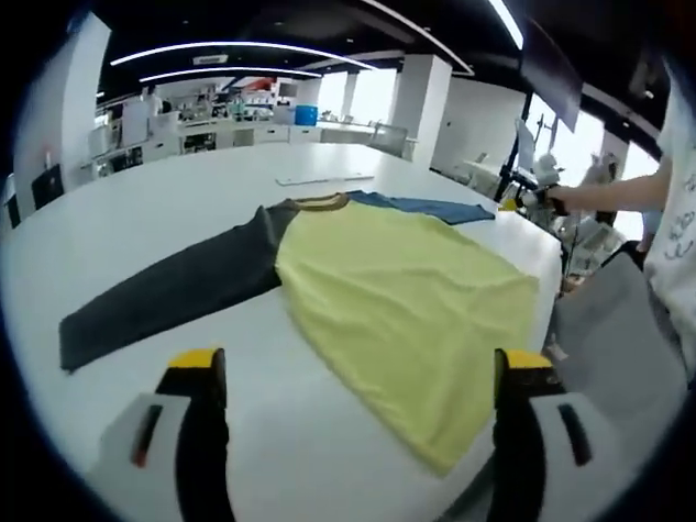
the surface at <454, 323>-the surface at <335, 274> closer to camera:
surface at <454, 323>
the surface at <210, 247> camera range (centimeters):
27.8
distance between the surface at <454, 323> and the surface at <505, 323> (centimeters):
8.1
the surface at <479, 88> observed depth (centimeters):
340.0
